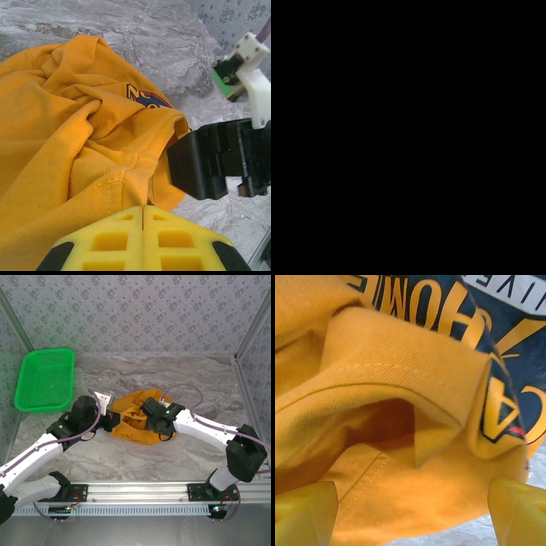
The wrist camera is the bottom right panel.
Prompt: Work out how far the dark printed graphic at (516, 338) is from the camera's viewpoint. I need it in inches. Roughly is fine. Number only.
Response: 6

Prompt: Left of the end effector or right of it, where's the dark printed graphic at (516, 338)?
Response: right

